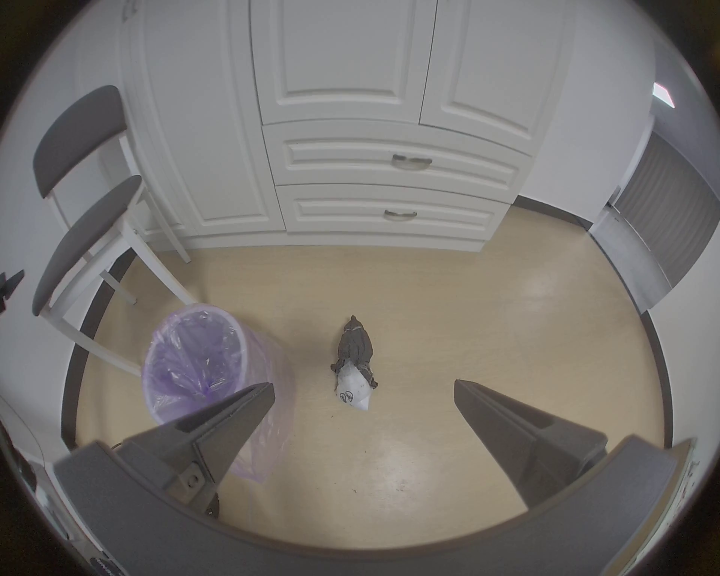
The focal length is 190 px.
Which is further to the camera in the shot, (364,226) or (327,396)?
(364,226)

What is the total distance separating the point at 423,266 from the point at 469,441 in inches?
22.84

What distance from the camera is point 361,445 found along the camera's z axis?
378mm

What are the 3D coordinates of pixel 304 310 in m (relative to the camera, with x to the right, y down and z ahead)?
(-0.170, 0.067, 0.583)

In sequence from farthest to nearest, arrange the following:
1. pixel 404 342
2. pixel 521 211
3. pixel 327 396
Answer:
pixel 521 211 > pixel 404 342 > pixel 327 396

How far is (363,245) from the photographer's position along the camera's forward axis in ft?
2.468

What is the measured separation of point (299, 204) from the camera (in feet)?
1.915

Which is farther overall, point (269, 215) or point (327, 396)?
point (269, 215)

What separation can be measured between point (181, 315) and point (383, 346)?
0.484 m

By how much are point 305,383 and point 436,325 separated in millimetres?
413

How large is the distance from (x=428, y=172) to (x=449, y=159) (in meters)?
0.071

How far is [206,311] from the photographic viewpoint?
29.6cm

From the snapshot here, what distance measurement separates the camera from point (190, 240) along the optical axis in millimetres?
679

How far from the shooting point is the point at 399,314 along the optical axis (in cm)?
58.7

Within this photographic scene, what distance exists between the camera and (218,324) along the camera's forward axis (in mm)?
294

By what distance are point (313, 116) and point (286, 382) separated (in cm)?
61.1

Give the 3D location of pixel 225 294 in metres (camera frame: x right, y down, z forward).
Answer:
(-0.474, 0.020, 0.601)

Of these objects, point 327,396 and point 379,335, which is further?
point 379,335

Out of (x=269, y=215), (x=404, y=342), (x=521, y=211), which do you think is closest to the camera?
(x=404, y=342)

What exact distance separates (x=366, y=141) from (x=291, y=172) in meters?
0.226

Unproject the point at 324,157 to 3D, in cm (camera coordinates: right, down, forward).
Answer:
(-9.4, -35.3, 46.0)

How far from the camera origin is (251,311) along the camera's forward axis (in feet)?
1.864

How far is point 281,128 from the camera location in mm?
386
